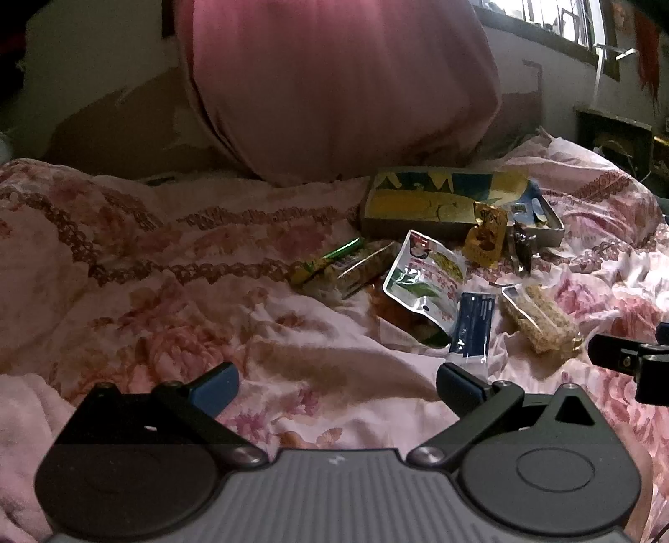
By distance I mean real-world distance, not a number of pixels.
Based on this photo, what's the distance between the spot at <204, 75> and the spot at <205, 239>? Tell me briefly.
Just about 45.7 cm.
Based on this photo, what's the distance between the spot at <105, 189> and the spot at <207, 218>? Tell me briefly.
Just about 25.1 cm.
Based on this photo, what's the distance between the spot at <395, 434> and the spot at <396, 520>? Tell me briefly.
Just about 19.3 cm.
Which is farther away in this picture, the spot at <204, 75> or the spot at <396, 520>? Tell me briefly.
Probably the spot at <204, 75>.
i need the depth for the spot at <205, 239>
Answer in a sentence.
That's 48.3 cm.
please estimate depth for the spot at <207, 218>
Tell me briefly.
Roughly 53.3 cm.
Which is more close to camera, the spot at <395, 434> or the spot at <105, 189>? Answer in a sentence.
It looks like the spot at <395, 434> is nearer.
